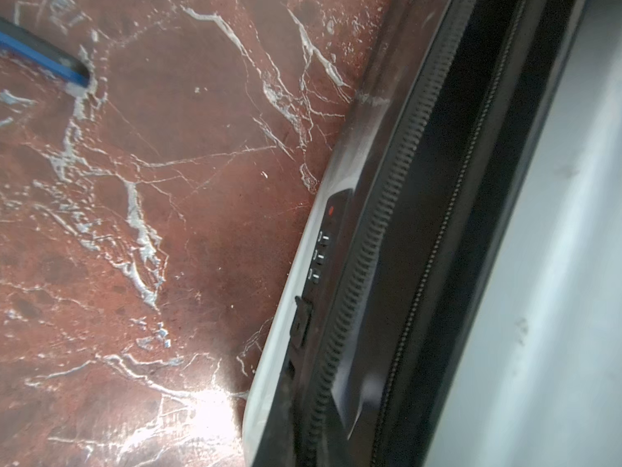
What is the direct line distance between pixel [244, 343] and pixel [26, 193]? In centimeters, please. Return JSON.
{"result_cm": 13.7}
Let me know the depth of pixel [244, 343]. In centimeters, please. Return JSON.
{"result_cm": 17.9}
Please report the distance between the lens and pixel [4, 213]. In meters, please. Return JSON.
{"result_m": 0.127}
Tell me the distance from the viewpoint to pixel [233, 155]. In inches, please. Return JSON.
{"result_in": 6.7}
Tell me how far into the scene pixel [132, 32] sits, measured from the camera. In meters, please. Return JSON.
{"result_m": 0.145}
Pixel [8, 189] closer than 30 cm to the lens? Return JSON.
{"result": true}
